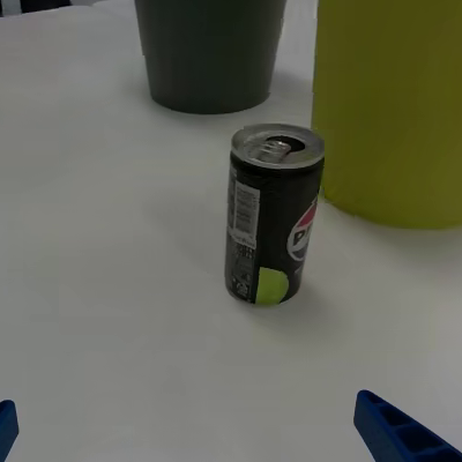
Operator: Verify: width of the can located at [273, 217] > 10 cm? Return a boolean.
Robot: false
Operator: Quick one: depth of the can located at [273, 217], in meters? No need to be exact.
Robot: 0.25 m
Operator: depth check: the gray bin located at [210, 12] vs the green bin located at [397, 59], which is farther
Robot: the gray bin
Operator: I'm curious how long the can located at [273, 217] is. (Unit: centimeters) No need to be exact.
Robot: 11 cm
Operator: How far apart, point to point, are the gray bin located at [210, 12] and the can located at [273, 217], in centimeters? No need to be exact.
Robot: 32 cm
